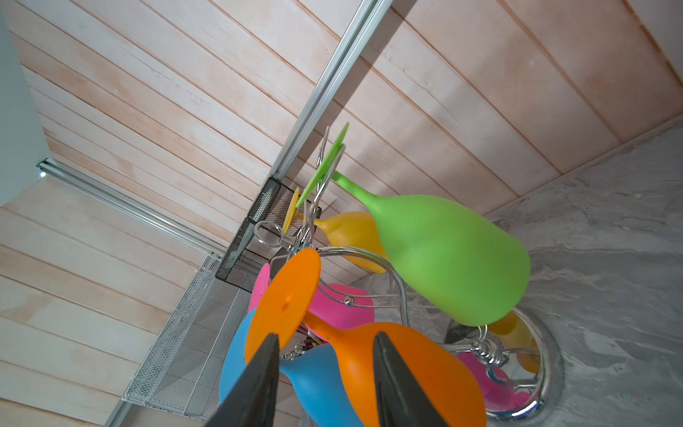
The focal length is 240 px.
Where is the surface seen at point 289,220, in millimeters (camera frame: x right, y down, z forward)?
(-50, 14, 337)

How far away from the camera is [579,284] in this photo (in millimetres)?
293

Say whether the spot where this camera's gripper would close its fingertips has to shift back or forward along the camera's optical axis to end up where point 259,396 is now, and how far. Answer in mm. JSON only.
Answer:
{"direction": "back", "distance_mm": 27}

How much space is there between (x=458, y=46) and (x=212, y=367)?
79.9 centimetres

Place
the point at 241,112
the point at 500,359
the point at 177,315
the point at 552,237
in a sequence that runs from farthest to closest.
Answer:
the point at 177,315, the point at 241,112, the point at 552,237, the point at 500,359

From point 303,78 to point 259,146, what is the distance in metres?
0.176

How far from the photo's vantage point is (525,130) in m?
0.363

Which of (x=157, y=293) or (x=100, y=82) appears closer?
(x=100, y=82)

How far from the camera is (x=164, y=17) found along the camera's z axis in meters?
0.387

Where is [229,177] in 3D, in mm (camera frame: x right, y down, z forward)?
(-240, -76, 603)

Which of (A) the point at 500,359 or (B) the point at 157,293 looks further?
(B) the point at 157,293

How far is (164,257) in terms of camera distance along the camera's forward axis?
2.460 feet

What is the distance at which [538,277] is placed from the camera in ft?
1.093

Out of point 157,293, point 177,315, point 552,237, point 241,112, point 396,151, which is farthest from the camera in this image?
point 157,293

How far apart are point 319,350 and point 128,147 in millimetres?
673

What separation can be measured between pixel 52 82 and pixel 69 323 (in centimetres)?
53.2

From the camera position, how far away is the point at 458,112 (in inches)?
14.66

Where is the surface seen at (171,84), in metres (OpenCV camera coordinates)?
(-0.299, -0.228, 0.466)

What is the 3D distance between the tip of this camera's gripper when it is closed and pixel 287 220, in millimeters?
263

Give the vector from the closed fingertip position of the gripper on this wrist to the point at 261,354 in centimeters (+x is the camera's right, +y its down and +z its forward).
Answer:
(-2.0, -0.5, -1.4)

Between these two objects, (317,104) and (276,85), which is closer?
(317,104)

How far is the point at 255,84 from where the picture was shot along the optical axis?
0.427 meters

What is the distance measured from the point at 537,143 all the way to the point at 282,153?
0.422 m

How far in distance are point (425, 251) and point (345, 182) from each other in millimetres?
77

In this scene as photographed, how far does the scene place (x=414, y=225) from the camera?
0.177 metres

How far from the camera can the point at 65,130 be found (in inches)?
24.15

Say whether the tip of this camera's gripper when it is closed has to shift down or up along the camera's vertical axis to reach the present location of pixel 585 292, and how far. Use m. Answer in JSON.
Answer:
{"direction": "down", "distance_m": 0.042}
